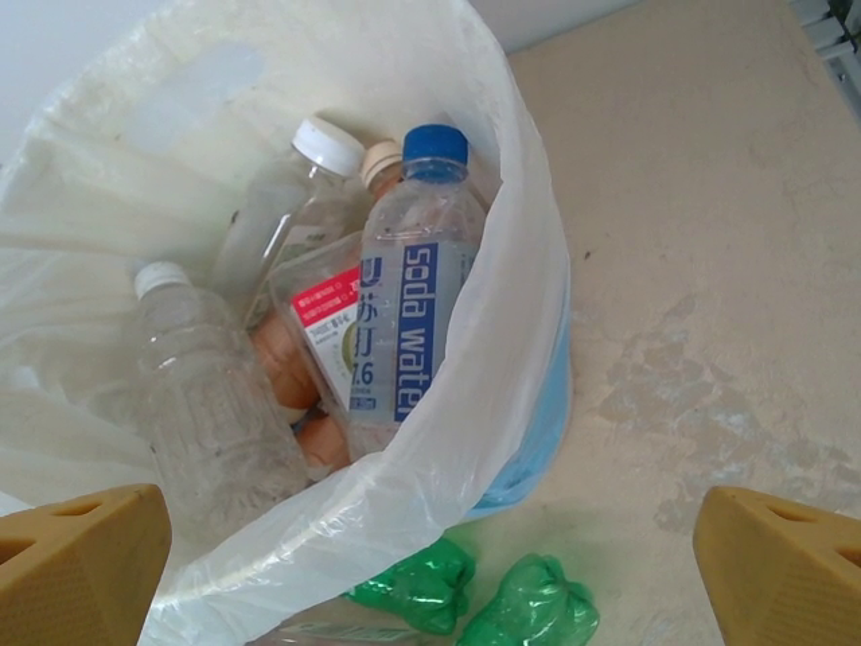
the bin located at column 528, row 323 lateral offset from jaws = Right 1.1 inches
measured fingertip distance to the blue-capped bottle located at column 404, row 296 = 5.4 inches
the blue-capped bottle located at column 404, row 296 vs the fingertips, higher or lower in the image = Higher
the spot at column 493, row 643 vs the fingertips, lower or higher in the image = Lower
